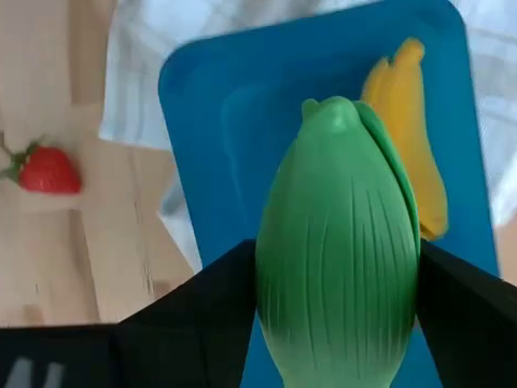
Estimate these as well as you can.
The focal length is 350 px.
Q: If the ribbed green fruit at (x=337, y=243) and the banana swapped places, would the ribbed green fruit at (x=337, y=243) end up farther from the camera than it is now?
A: Yes
Q: In a depth map where nearer surfaces are rendered brighter, which of the banana or the ribbed green fruit at (x=337, y=243) would appear brighter?
A: The ribbed green fruit
Q: If the camera had to dodge the banana, which way should it dodge, left or right?
A: Left
Q: If you stood in front of the camera facing into its lens, which hand would be on the side of the banana: left or right?
A: Left
